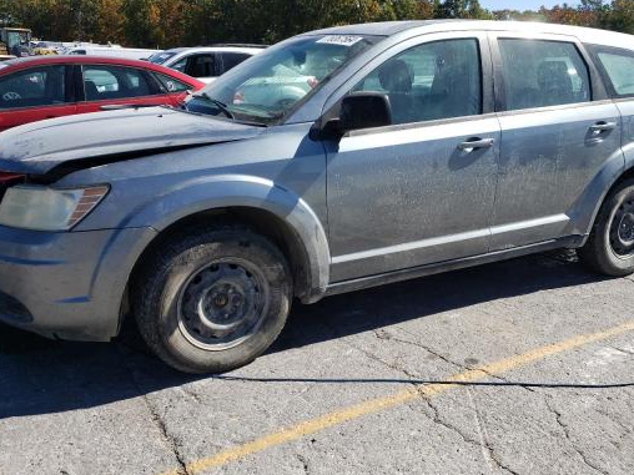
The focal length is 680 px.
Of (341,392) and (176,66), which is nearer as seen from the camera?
(341,392)

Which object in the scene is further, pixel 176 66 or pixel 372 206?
pixel 176 66

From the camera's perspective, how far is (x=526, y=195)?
14.2 feet

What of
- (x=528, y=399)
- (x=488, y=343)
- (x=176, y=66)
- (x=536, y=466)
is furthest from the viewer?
(x=176, y=66)

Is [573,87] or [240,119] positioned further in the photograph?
[573,87]

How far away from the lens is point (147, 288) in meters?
3.31

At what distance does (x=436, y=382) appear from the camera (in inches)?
138

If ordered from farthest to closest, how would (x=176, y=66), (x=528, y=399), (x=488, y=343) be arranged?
1. (x=176, y=66)
2. (x=488, y=343)
3. (x=528, y=399)

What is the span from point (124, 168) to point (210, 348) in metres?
1.01

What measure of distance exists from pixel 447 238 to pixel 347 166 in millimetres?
867

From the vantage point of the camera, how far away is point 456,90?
162 inches

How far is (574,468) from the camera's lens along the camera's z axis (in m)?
2.79

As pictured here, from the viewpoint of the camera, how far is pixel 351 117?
3.53 meters

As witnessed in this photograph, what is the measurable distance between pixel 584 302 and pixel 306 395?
2.29 meters

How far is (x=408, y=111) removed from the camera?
3927mm

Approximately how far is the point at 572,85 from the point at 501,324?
1731 millimetres

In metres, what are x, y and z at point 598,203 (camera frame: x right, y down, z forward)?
(1.97, -0.24, 4.68)

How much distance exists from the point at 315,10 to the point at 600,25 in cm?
3660

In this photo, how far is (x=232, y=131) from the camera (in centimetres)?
355

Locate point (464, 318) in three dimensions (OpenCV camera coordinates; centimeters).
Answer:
(95, 52, 434)

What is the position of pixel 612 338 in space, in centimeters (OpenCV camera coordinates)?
(179, 61, 404)

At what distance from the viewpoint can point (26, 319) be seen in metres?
3.28

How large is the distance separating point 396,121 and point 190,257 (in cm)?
142
